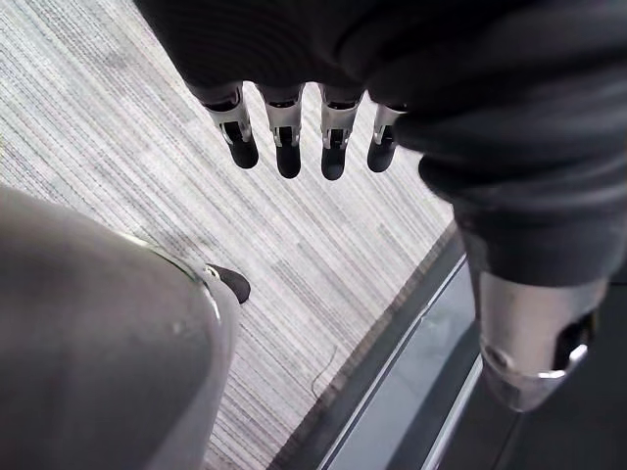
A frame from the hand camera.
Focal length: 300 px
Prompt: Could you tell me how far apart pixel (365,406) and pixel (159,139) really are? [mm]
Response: 587 mm.

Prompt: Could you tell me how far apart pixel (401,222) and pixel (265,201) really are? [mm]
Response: 348 mm.

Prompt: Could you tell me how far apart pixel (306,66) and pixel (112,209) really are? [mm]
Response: 541 mm.

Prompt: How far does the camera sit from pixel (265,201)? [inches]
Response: 23.9 in.

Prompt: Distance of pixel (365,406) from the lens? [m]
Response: 0.498 m.

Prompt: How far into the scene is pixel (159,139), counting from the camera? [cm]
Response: 53.7 cm.

